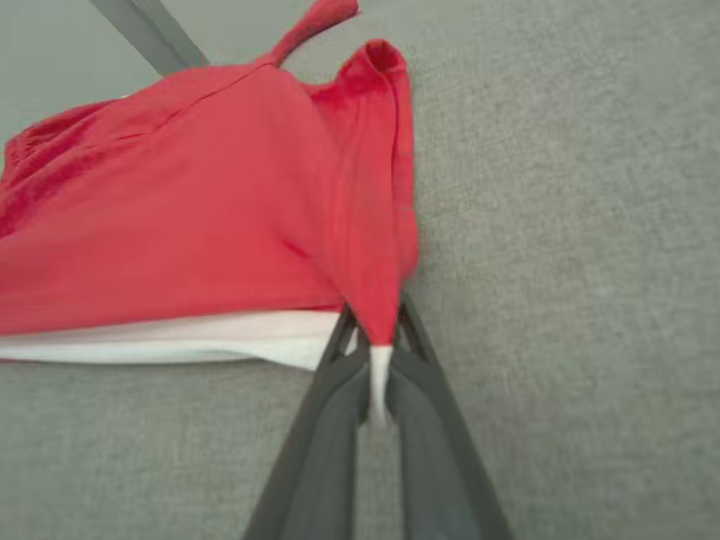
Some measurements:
Input: distance camera the point at (x=680, y=399)
a: 9 cm
b: 4 cm
Output: a
Input: What's the z-distance of the point at (x=460, y=341) from the camera?
a: 6 cm
b: 11 cm
Output: b
Input: Distance of the point at (x=561, y=225) from the lens?
a: 12 cm
b: 4 cm
c: 8 cm
d: 5 cm
Output: a
Input: What's the 3D distance the point at (x=680, y=399) to the point at (x=460, y=341)?
a: 7 cm
b: 5 cm
c: 2 cm
d: 3 cm
Output: b
Input: Estimate the camera's range to the point at (x=624, y=167).
a: 26 cm
b: 12 cm
c: 38 cm
d: 17 cm
Output: b
Input: From the viewpoint of this shot, is the point at (x=412, y=29) under 8 cm away?
a: Yes
b: No
Output: b
Input: Which of the point at (x=546, y=196) and the point at (x=475, y=94) is at the greater distance from the camera?
a: the point at (x=546, y=196)
b: the point at (x=475, y=94)
Output: b
